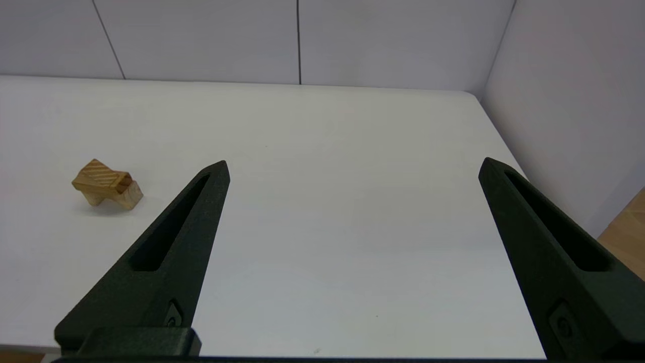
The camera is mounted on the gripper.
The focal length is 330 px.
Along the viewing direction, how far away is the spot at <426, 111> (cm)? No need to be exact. 61
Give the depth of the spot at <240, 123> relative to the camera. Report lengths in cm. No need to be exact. 57
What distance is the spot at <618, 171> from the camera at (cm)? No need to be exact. 36
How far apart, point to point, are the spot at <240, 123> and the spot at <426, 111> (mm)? 342
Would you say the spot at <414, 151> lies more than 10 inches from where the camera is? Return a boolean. true
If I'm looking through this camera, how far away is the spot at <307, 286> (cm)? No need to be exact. 33
